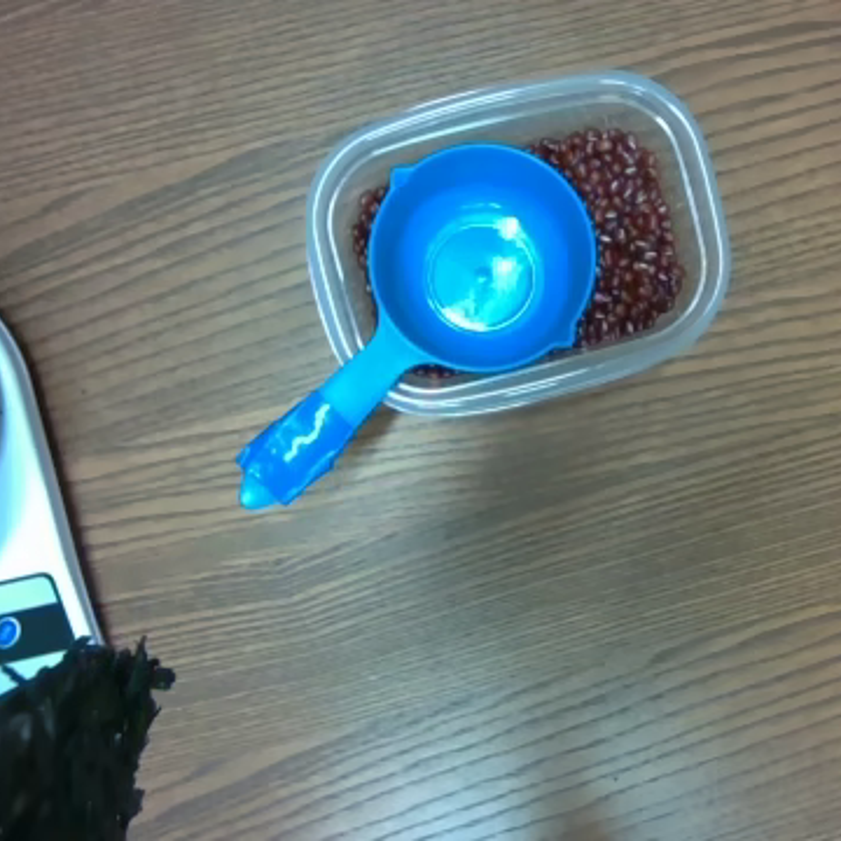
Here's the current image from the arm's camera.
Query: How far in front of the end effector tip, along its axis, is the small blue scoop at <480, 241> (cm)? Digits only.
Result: 24.8
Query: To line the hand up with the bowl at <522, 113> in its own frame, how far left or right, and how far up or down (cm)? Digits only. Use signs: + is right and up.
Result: -0.2, 5.6
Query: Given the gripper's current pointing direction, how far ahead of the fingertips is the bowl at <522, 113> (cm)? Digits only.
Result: 25.0
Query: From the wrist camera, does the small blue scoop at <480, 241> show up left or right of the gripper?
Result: left
